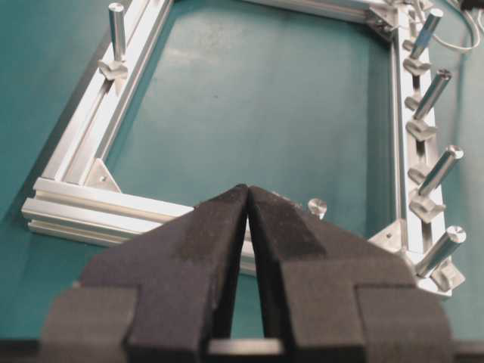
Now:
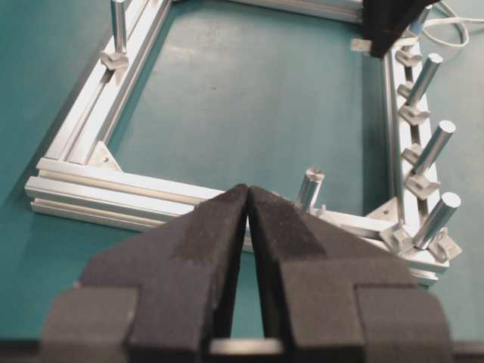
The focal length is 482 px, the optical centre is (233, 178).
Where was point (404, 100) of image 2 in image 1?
[411, 113]
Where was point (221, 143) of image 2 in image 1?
[223, 157]
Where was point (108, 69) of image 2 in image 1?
[107, 79]
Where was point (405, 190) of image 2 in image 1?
[409, 213]
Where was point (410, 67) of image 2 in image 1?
[418, 76]
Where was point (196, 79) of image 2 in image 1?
[197, 87]
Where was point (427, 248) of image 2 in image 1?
[430, 276]
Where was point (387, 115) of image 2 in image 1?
[393, 128]
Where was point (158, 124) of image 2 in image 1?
[158, 136]
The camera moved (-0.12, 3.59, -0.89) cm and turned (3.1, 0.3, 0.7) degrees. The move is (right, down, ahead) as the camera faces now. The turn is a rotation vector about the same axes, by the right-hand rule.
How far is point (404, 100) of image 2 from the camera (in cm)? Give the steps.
Same point in image 1: (411, 113)
Lens distortion: small
Corrected for the turn = (411, 113) rotated by (-3.1, -0.3, -0.7) degrees = (406, 137)
Disparity in y = 137 - 100 = 37 px
Pixels from centre = 137 - 178 = -41 px
Depth = (focal length * move down - pixels from centre * move ahead) / disparity = (482 * 3.59 - (-41) * (-0.89)) / 37 = (1730.38 - 36.49) / 37 = 1693.89 / 37 = 45.8 cm
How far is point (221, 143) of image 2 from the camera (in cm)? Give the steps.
Same point in image 1: (223, 157)
Lens distortion: small
Corrected for the turn = (223, 157) rotated by (-3.1, -0.3, -0.7) degrees = (220, 183)
Disparity in y = 183 - 143 = 40 px
Pixels from centre = 183 - 178 = 5 px
Depth = (focal length * move down - pixels from centre * move ahead) / disparity = (482 * 3.59 - 5 * (-0.89)) / 40 = (1730.38 - (-4.45)) / 40 = 1734.83 / 40 = 43.4 cm
